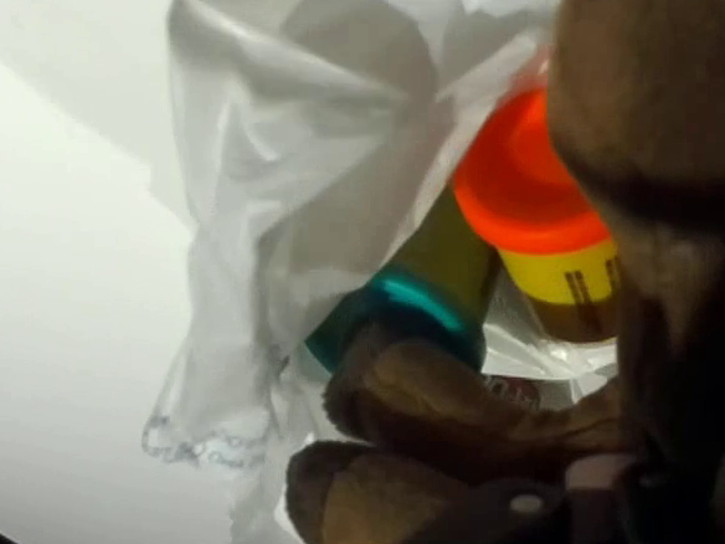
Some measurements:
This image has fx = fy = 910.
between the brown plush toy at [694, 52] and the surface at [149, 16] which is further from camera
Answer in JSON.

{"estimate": "surface at [149, 16]"}

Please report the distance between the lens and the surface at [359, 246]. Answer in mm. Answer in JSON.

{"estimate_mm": 217}

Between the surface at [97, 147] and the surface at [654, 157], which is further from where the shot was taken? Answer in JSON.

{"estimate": "surface at [97, 147]"}

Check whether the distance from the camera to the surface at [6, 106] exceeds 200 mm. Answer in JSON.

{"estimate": true}

